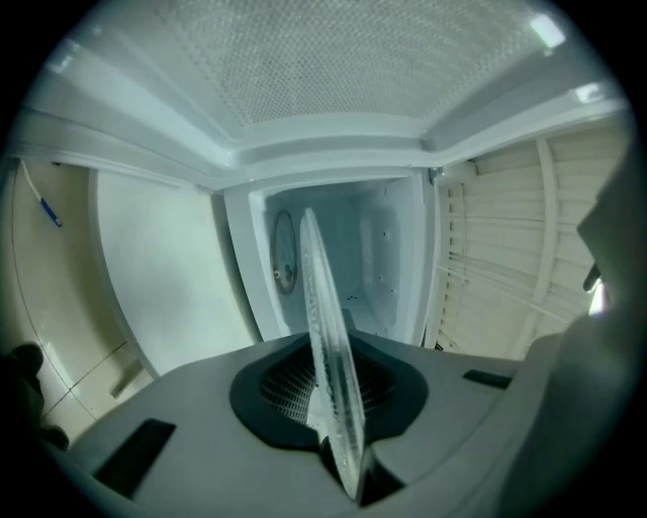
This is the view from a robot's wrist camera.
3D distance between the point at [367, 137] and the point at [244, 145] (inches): 3
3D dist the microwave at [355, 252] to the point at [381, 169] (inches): 12
